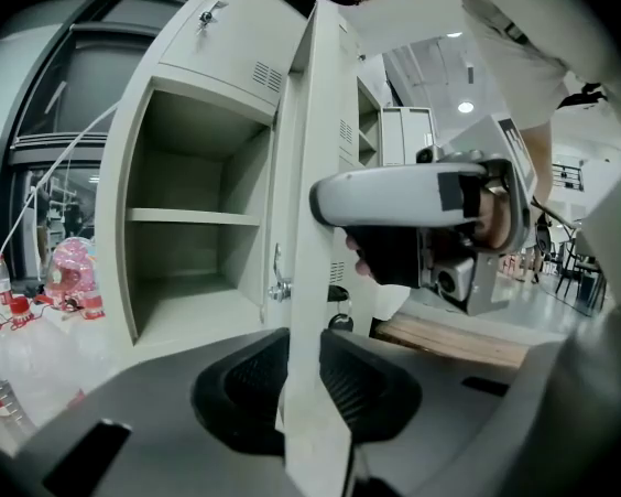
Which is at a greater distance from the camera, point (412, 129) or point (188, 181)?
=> point (412, 129)
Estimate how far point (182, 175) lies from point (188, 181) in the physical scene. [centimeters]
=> 3.1 cm
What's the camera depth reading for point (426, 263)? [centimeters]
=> 12.8 cm
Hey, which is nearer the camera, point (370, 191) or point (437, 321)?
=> point (370, 191)
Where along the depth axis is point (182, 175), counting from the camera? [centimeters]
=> 47.0 cm
